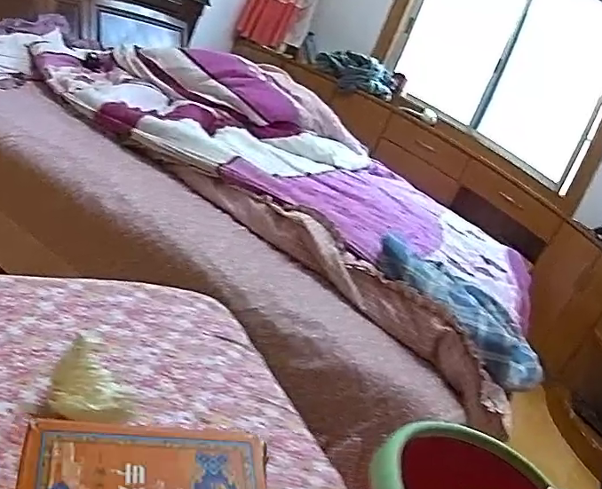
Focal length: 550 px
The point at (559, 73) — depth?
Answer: 322.5 cm
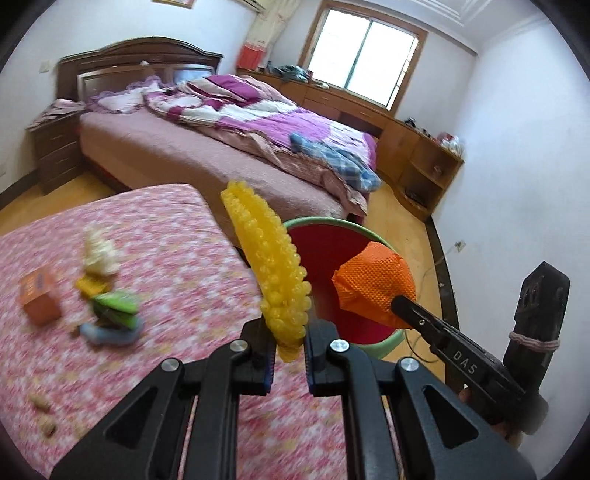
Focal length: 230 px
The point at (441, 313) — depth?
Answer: 118.7 cm
